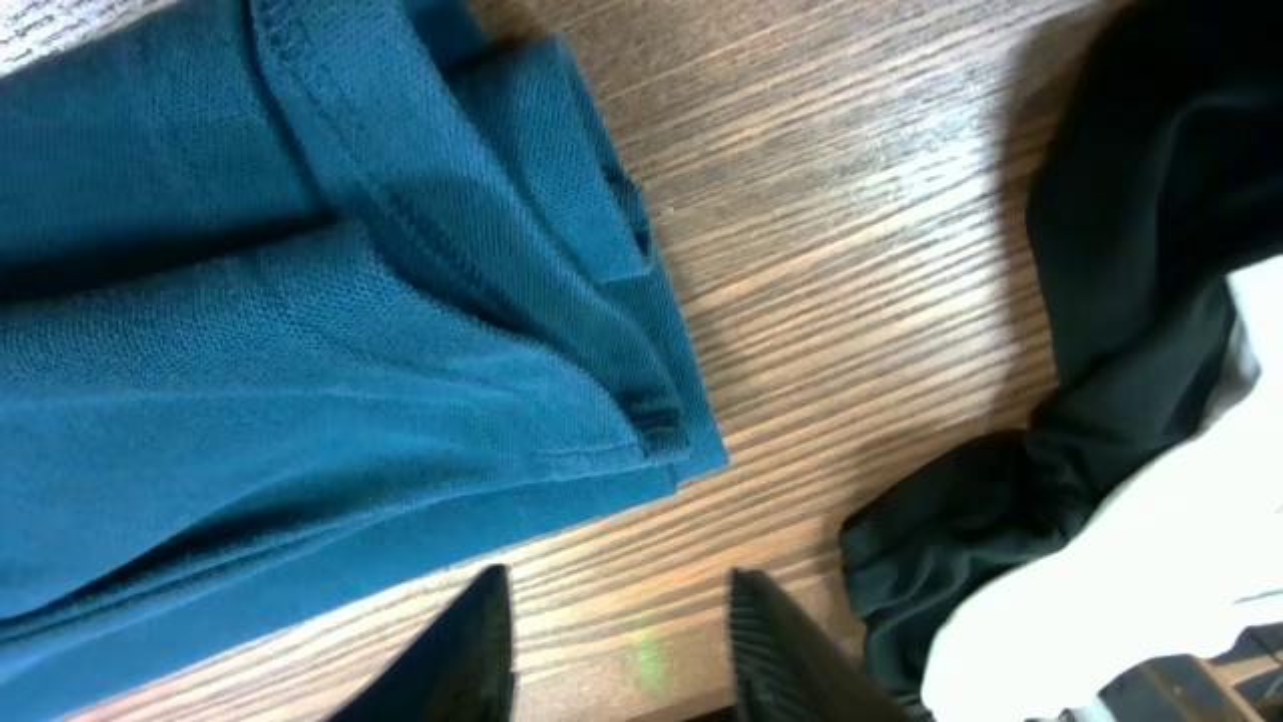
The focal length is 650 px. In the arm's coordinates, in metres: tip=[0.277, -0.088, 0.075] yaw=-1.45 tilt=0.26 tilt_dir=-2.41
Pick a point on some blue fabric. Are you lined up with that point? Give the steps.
Blue fabric: at (349, 374)
Where the gripper would land: (599, 374)
Error right in the picture ≈ -0.045 m
Error up in the picture ≈ 0.014 m
Picture right, in the arm's axes = (cos(yaw), sin(yaw)) = (cos(-1.45), sin(-1.45)) = (0.121, -0.993)
Picture up, in the arm's axes = (-sin(yaw), cos(yaw)) = (0.993, 0.121)
Move = error right * picture right + error up * picture up = -0.045 * (0.121, -0.993) + 0.014 * (0.993, 0.121) = (0.008, 0.046) m
Target = tip + move = (0.277, -0.088) + (0.008, 0.046) = (0.285, -0.042) m
Distance to move = sqrt(0.008^2 + 0.046^2) = 0.047 m
Lined up (within 0.02 m)? 0.047 >= 0.02, so no
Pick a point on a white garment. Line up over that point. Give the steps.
White garment: at (1155, 588)
Where the gripper would land: (599, 374)
Error right in the picture ≈ 0.202 m
Error up in the picture ≈ -0.124 m
Picture right, in the arm's axes = (cos(yaw), sin(yaw)) = (cos(-1.45), sin(-1.45)) = (0.121, -0.993)
Picture up, in the arm's axes = (-sin(yaw), cos(yaw)) = (0.993, 0.121)
Move = error right * picture right + error up * picture up = 0.202 * (0.121, -0.993) + (-0.124) * (0.993, 0.121) = (-0.099, -0.216) m
Target = tip + move = (0.277, -0.088) + (-0.099, -0.216) = (0.178, -0.304) m
Distance to move = sqrt((-0.099)^2 + (-0.216)^2) = 0.238 m
Lined up to begin with (within 0.02 m)? 0.238 >= 0.02, so no
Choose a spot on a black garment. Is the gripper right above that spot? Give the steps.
Black garment: at (1155, 201)
Where the gripper would land: (599, 374)
Error right in the picture ≈ 0.119 m
Error up in the picture ≈ 0.030 m
Picture right, in the arm's axes = (cos(yaw), sin(yaw)) = (cos(-1.45), sin(-1.45)) = (0.121, -0.993)
Picture up, in the arm's axes = (-sin(yaw), cos(yaw)) = (0.993, 0.121)
Move = error right * picture right + error up * picture up = 0.119 * (0.121, -0.993) + 0.030 * (0.993, 0.121) = (0.044, -0.115) m
Target = tip + move = (0.277, -0.088) + (0.044, -0.115) = (0.321, -0.203) m
Distance to move = sqrt(0.044^2 + (-0.115)^2) = 0.123 m
Lined up (within 0.02 m)? 0.123 >= 0.02, so no
